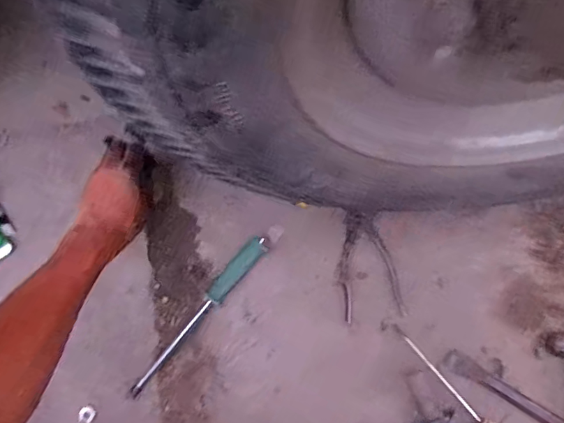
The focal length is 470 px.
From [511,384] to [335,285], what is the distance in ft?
0.82

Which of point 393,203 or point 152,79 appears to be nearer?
point 152,79

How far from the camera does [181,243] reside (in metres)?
0.65

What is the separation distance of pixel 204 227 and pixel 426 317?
0.32 meters

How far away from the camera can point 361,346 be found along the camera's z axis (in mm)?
602

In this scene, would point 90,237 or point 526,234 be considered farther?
point 526,234

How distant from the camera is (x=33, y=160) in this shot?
26.15 inches

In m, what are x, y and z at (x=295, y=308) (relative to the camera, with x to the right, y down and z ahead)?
(0.019, 0.129, 0.623)

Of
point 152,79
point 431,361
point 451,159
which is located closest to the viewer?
point 152,79

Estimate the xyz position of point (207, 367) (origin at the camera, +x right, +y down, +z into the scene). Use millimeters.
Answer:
(-95, 201, 611)

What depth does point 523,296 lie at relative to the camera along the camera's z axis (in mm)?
616

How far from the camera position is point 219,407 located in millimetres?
602

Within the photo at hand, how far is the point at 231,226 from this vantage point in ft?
2.12

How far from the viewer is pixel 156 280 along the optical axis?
638 millimetres

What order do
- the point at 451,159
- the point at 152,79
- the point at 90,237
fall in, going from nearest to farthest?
the point at 152,79
the point at 451,159
the point at 90,237

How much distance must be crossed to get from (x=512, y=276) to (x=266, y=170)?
17.28 inches

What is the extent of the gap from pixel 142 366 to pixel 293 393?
0.644 feet

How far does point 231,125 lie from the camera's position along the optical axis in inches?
11.14

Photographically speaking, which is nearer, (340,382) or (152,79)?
(152,79)

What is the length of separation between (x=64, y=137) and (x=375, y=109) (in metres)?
0.51

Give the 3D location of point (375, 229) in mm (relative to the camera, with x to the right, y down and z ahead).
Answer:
(125, 24, 632)

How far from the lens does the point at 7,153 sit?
2.142ft

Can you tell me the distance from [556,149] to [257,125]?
0.26 m
